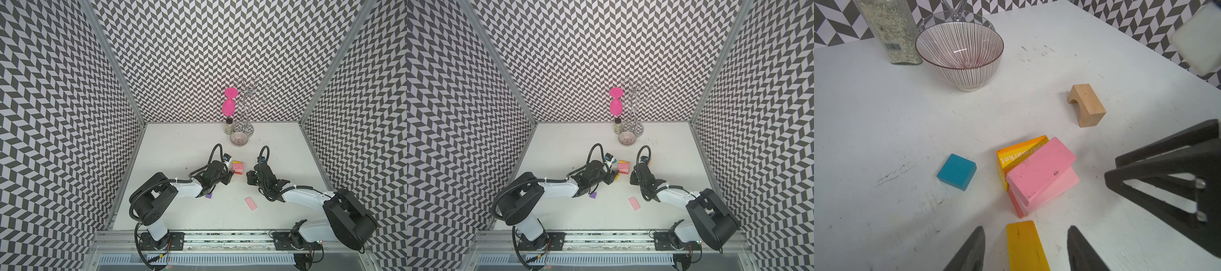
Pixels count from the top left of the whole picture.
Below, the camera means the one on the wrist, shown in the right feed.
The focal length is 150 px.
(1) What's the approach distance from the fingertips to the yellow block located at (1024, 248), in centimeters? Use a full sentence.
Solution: The forward distance from the fingertips along the tool axis to the yellow block located at (1024, 248) is 2.0 cm.
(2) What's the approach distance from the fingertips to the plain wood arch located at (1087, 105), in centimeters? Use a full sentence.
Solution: The forward distance from the fingertips along the tool axis to the plain wood arch located at (1087, 105) is 16.5 cm.
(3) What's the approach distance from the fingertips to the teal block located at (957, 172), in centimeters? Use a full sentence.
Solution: The forward distance from the fingertips along the tool axis to the teal block located at (957, 172) is 8.0 cm.
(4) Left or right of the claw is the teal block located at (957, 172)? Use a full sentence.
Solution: From the hand's current position, the teal block located at (957, 172) is to the left.
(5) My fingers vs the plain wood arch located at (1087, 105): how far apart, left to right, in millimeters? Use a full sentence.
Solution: The left-right offset of the plain wood arch located at (1087, 105) with respect to the end effector is 95 mm right.
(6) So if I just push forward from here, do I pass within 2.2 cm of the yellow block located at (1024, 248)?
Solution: No.
